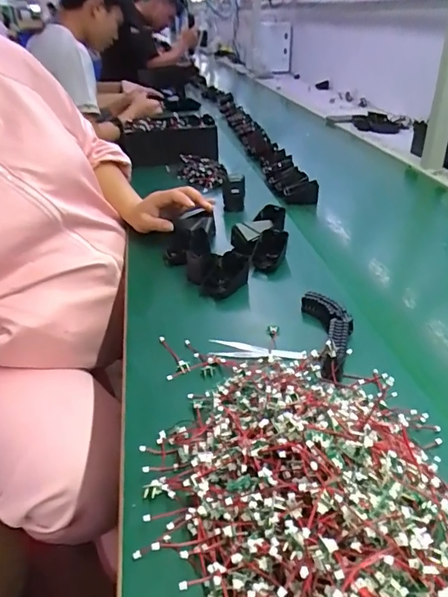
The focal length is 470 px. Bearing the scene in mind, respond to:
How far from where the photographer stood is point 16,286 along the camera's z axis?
658 mm

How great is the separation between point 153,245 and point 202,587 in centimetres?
56.2

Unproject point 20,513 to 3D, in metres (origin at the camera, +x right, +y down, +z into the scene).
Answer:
(-0.258, 0.273, 0.602)

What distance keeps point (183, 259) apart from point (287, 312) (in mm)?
194

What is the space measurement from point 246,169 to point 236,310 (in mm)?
643

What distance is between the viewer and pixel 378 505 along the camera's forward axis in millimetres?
297

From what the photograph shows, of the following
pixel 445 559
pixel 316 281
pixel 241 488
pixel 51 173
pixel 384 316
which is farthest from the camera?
pixel 384 316

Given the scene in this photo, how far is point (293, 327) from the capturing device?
60.5cm

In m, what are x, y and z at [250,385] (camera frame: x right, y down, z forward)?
(0.027, 0.088, 0.480)

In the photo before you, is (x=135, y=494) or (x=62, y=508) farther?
(x=62, y=508)

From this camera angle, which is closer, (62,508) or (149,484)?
(149,484)

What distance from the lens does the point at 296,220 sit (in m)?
0.985

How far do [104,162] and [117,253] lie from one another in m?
0.224

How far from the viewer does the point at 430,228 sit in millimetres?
1266

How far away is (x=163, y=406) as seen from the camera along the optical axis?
1.523 feet

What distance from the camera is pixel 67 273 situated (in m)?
0.705

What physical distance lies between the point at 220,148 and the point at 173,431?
976 mm

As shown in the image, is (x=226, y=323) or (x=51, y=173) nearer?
(x=226, y=323)

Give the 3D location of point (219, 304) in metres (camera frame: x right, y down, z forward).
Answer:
(-0.006, 0.008, 0.637)

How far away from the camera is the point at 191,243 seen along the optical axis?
76.4cm

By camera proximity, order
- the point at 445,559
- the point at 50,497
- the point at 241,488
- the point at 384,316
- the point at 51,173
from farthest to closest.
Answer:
the point at 384,316, the point at 51,173, the point at 50,497, the point at 241,488, the point at 445,559

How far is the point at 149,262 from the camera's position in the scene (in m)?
0.773

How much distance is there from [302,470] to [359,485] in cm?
4.1
